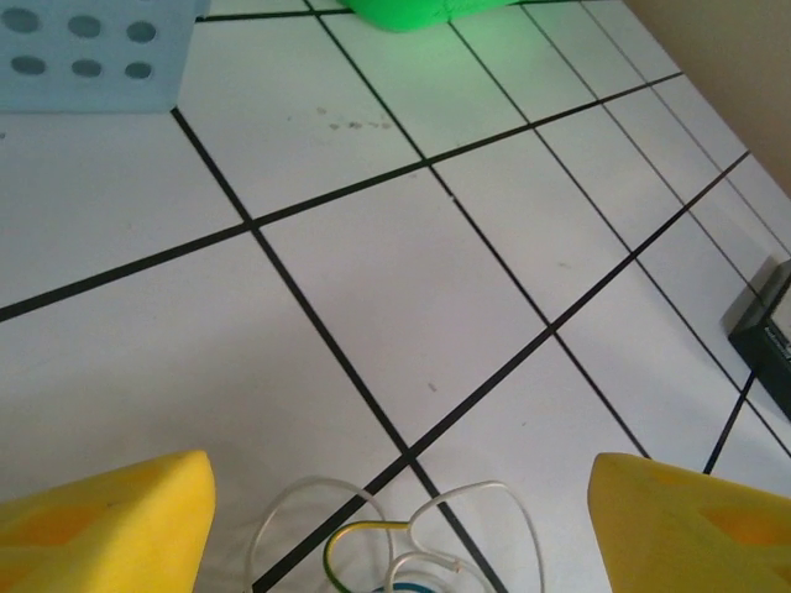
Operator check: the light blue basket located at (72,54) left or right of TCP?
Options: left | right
left
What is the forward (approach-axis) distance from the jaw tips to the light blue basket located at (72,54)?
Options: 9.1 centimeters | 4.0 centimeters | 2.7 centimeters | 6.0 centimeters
9.1 centimeters
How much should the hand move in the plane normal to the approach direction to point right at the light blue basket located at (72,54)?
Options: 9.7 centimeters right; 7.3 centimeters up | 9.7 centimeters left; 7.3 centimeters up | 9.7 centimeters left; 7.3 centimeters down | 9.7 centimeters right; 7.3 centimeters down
9.7 centimeters left; 7.3 centimeters up
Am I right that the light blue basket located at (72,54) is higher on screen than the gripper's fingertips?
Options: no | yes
yes
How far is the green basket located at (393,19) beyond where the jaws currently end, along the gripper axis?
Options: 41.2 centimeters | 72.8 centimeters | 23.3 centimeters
23.3 centimeters
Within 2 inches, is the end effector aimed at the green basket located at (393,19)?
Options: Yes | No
No
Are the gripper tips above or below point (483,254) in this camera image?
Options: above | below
below
